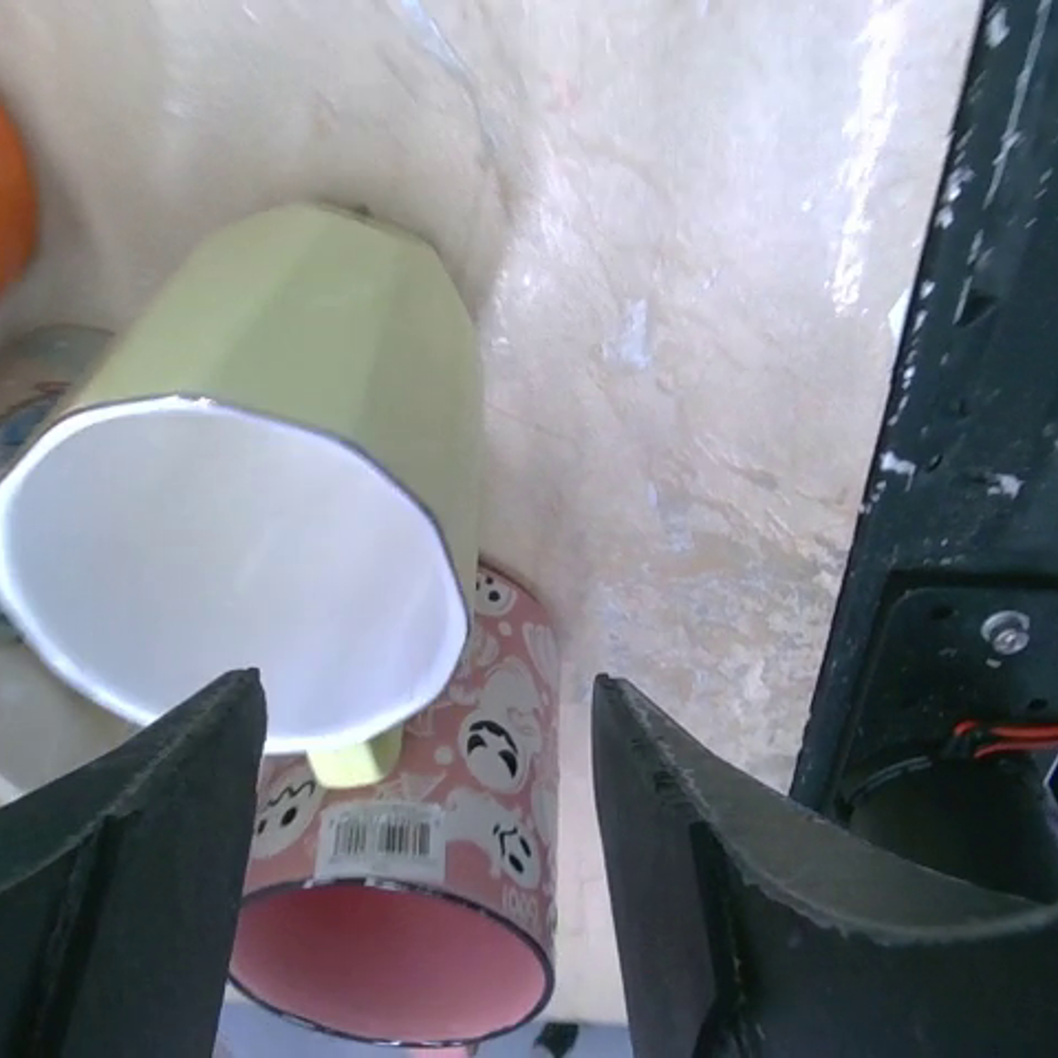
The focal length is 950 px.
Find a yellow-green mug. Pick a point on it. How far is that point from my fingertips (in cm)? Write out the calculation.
Where the fingertips would meet: at (426, 693), depth ≈ 14.8 cm
Yellow-green mug: at (232, 508), depth ≈ 18.3 cm
Forward = object depth - fingertip depth = 18.3 - 14.8 = 3.5 cm
Right of the fingertips ≈ -3.9 cm
Down from the fingertips ≈ -3.0 cm
Straight-line distance = √(forward² + right² + down²) = √(3.5² + (-3.9)² + (-3.0)²) = 6.0 cm
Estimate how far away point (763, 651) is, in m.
0.32
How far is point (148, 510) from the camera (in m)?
0.17
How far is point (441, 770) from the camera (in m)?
0.23
